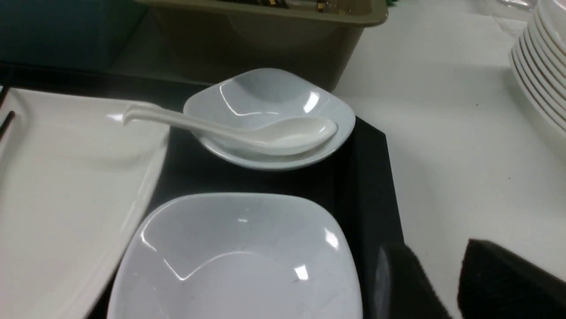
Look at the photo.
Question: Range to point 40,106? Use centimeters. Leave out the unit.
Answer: 35.3

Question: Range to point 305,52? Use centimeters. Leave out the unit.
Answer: 37.6

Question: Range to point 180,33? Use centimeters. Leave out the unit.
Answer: 37.0

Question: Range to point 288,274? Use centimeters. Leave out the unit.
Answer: 25.2

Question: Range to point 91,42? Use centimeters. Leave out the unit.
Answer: 38.8

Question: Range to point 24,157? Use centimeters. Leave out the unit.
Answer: 30.6

